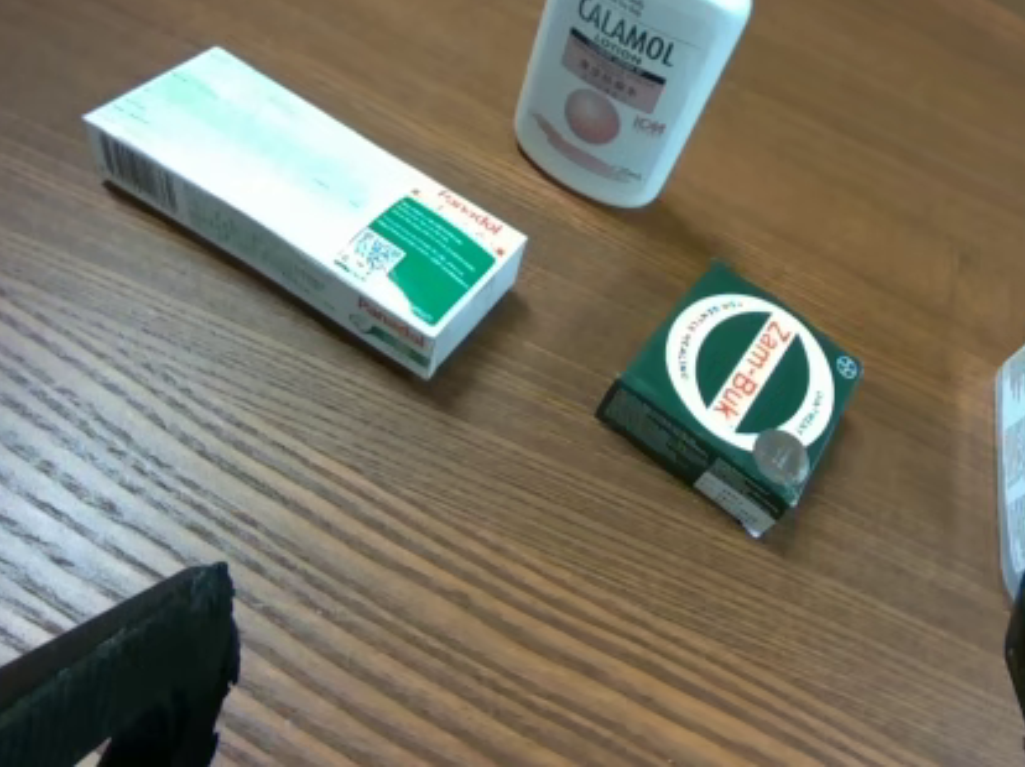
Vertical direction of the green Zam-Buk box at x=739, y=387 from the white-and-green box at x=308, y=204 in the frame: down
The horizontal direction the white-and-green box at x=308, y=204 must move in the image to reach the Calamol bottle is right.
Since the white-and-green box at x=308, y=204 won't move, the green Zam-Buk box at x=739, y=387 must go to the left in the image to meet it.
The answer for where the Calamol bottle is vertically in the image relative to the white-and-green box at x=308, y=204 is up.
